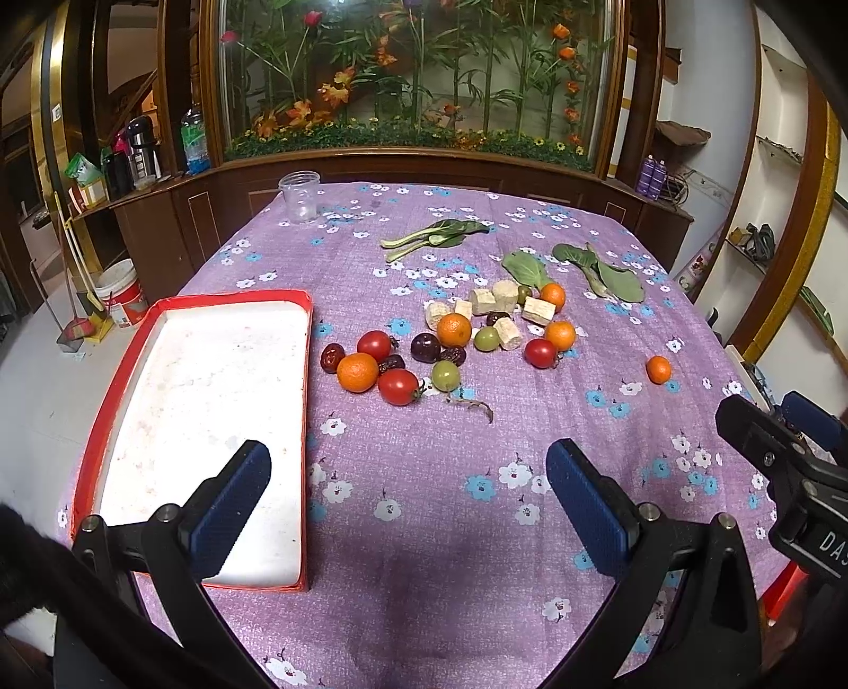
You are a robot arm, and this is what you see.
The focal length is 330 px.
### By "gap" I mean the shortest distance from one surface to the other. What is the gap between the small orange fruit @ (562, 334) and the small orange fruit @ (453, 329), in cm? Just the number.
8.5

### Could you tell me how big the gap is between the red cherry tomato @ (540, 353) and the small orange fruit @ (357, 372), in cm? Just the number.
14.9

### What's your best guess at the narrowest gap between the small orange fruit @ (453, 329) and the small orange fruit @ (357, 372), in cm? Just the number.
7.2

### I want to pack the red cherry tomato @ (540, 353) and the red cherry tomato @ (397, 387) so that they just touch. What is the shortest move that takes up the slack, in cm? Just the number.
12.0

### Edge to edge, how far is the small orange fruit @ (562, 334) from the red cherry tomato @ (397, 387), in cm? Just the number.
15.4

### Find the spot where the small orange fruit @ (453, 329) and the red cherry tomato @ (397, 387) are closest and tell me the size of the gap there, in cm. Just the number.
5.9

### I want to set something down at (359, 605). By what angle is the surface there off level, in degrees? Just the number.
0

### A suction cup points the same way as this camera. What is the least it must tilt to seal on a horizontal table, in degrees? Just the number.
46

